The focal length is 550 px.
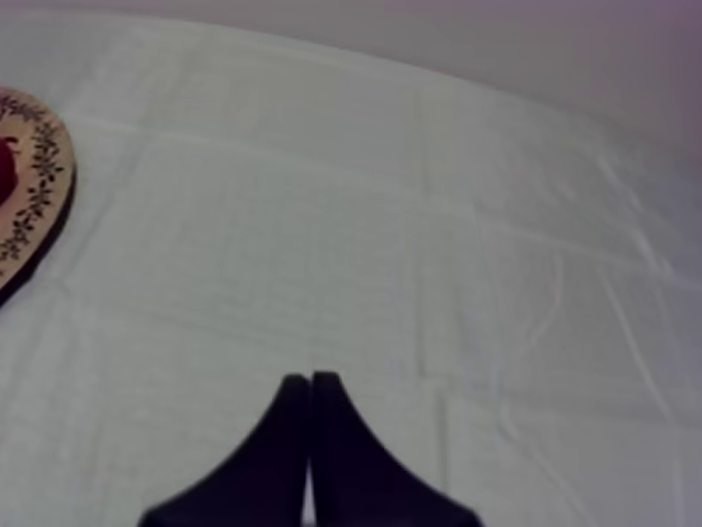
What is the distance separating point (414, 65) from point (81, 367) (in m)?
0.51

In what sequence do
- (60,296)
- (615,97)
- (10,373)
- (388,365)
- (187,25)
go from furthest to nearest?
(615,97) → (187,25) → (388,365) → (60,296) → (10,373)

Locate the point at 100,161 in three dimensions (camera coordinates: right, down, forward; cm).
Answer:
(-18.6, -7.6, 37.0)

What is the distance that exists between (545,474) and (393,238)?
19.9 centimetres

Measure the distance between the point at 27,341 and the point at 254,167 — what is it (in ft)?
0.72

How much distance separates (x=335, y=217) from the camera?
40.0 cm

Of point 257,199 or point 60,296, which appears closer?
point 60,296

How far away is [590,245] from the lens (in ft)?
1.55

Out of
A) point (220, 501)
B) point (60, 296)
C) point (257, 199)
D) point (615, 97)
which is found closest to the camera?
point (220, 501)

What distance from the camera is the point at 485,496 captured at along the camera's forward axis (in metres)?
0.28

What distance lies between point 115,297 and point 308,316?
11.8cm

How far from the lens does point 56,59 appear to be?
450mm

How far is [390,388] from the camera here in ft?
1.03

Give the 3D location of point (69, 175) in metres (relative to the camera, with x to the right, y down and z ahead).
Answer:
(-0.193, -0.061, 0.335)

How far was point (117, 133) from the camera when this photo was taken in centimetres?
39.7

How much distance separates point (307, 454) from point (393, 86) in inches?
21.17

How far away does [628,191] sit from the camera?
0.57m

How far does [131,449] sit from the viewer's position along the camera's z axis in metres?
0.24

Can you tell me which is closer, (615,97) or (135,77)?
(135,77)

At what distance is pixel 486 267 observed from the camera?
0.41 metres

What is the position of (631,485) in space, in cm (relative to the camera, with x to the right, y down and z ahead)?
(19.1, 15.0, 31.2)

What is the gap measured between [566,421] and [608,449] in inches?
1.52
